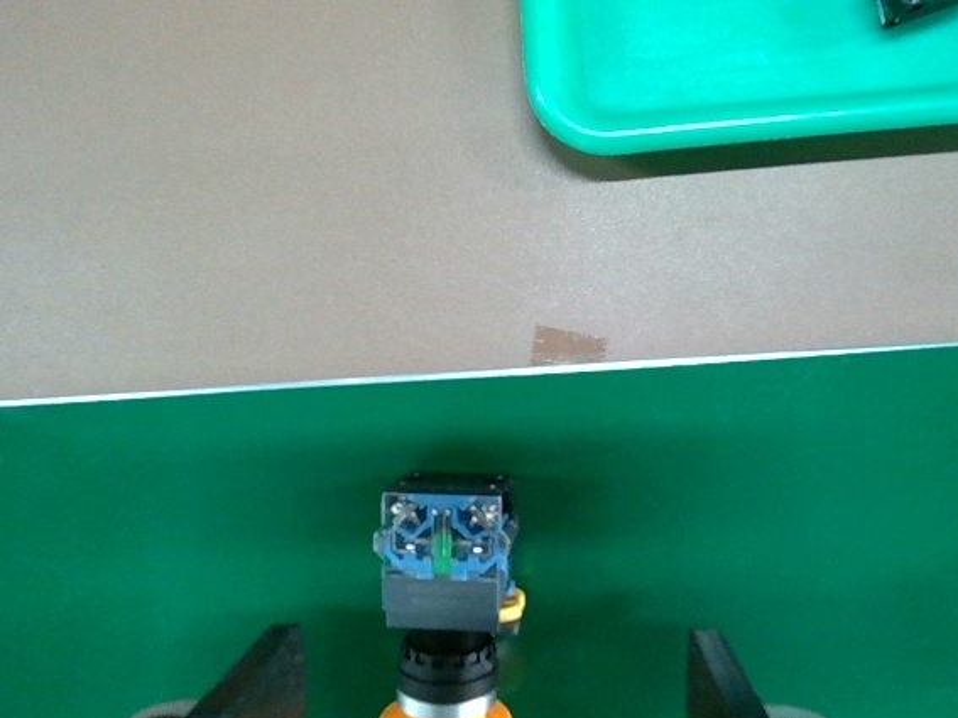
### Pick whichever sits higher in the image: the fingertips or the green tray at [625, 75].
The green tray at [625, 75]

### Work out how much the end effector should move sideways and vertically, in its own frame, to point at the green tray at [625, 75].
4.3cm to the right; 17.7cm up

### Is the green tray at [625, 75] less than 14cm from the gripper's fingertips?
No

